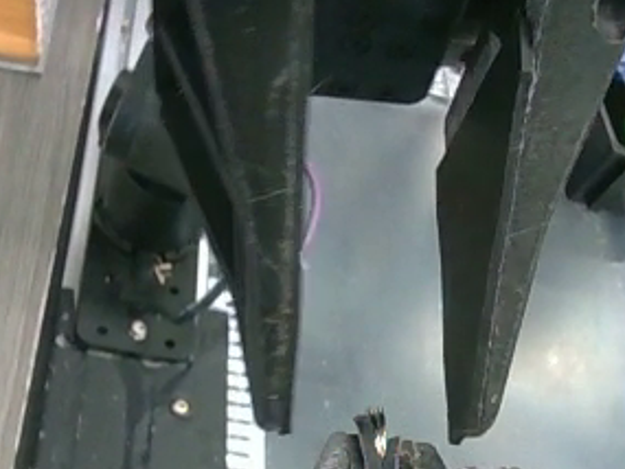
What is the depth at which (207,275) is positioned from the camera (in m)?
0.580

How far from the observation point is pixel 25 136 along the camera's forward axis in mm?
598

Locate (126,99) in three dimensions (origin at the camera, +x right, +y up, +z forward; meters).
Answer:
(-0.096, 0.069, 0.471)

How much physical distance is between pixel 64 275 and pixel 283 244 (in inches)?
16.82

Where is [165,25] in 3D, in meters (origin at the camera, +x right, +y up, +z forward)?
(-0.025, 0.036, 0.160)

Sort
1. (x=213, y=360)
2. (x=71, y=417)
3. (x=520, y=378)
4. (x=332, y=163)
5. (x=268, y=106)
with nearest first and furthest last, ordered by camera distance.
(x=268, y=106) < (x=71, y=417) < (x=213, y=360) < (x=520, y=378) < (x=332, y=163)

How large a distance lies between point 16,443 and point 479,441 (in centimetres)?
30.1

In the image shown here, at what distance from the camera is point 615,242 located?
80.4cm

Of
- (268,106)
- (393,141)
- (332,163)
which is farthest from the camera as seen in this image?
(393,141)

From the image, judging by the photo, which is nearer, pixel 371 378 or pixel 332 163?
pixel 371 378

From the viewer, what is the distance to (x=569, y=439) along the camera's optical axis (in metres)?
0.622

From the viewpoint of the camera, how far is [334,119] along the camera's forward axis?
74.0 centimetres

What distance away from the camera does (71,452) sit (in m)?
0.470

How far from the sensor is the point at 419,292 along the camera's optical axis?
0.654m

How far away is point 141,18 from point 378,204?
236 millimetres

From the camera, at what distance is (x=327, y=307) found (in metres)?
0.608

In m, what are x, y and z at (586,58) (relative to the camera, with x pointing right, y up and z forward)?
(0.045, 0.029, 0.141)

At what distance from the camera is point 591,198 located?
2.643 ft

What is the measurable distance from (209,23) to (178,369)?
0.416 meters

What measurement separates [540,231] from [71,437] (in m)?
0.386

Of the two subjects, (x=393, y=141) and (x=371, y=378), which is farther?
(x=393, y=141)

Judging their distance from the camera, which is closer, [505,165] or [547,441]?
[505,165]

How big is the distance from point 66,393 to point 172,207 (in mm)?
124
